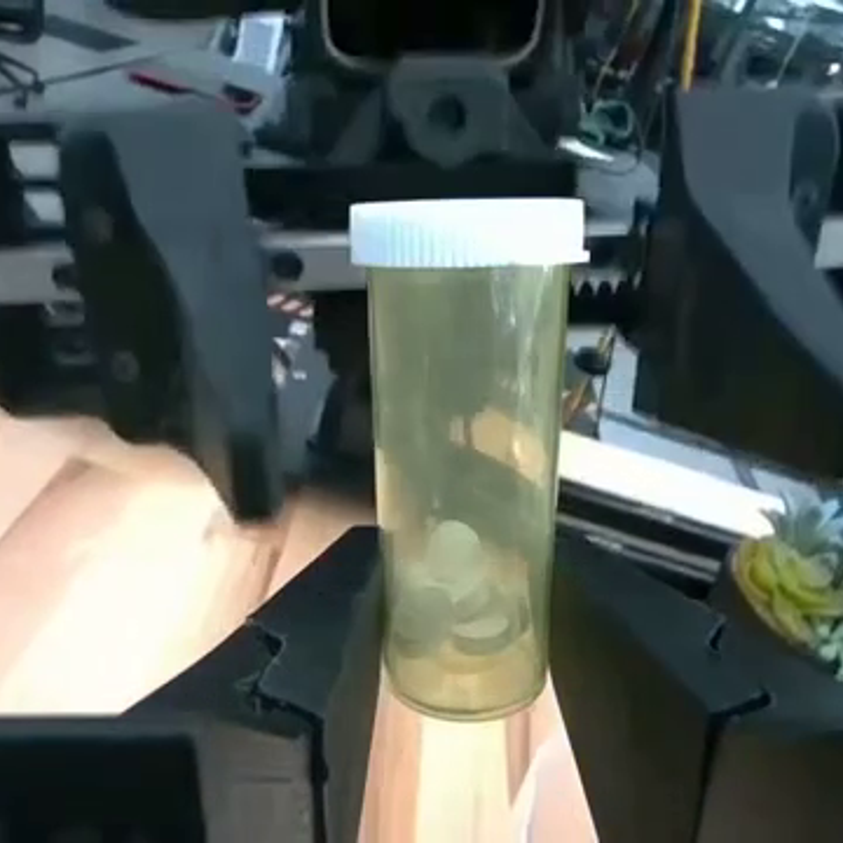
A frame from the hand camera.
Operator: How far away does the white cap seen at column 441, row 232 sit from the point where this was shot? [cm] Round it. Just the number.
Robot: 8
